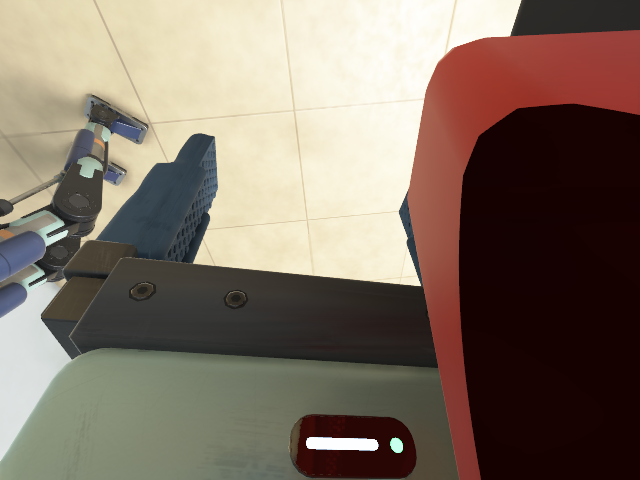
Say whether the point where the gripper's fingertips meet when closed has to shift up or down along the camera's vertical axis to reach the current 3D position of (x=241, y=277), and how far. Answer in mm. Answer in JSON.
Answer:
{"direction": "down", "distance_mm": 39}

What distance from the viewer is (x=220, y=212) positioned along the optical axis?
3.946 ft

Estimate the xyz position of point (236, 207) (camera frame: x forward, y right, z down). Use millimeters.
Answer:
(1192, -328, -128)

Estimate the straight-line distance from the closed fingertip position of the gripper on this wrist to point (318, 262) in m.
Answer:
1.309

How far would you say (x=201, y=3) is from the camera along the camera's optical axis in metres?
0.754

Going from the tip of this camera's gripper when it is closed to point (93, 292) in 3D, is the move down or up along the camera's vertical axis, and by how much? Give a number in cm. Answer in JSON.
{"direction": "down", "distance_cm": 4.3}

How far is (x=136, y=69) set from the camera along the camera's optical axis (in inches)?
33.12

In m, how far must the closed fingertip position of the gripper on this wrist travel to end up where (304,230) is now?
1.155

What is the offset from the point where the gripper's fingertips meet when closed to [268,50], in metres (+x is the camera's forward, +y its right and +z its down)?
(0.683, -0.139, -0.490)

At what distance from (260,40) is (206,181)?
0.867 meters

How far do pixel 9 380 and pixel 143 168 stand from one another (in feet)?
3.254

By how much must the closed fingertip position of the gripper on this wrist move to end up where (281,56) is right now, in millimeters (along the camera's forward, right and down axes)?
(696, -105, -481)

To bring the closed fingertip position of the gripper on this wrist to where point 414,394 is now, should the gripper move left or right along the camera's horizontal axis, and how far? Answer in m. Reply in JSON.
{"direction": "right", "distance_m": 0.018}

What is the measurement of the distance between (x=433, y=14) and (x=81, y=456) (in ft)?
3.426

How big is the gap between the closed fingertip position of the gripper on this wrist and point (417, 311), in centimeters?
9.8

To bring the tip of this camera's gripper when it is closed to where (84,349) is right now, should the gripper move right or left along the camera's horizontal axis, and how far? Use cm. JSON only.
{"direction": "left", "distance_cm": 3.9}

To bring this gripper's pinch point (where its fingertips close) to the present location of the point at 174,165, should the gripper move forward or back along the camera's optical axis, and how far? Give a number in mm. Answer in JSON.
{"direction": "back", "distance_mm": 40}

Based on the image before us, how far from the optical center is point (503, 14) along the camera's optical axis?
818mm

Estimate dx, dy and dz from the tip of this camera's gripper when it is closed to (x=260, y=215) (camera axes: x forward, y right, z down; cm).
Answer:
(107.8, -23.9, -6.8)

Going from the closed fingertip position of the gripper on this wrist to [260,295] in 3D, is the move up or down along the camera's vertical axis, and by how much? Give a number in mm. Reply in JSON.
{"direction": "down", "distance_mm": 42}
